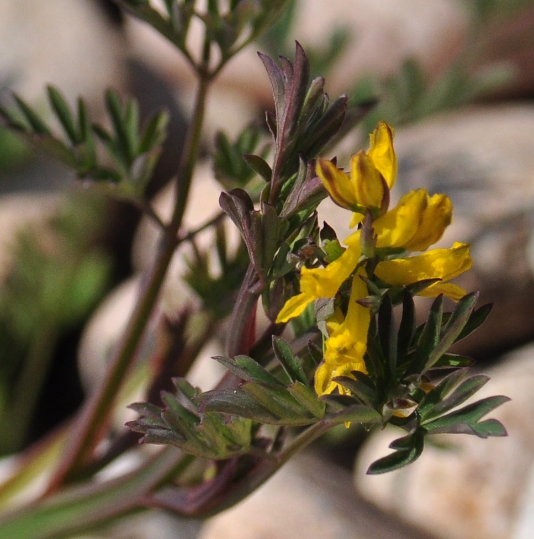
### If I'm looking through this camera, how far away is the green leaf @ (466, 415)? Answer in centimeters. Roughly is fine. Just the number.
14

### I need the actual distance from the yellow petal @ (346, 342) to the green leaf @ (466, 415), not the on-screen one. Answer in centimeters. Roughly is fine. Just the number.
2

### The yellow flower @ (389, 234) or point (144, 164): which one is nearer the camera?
yellow flower @ (389, 234)

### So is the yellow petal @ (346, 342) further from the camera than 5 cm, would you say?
yes

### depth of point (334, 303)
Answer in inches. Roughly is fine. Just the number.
5

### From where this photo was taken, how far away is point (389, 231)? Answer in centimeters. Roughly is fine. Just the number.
13

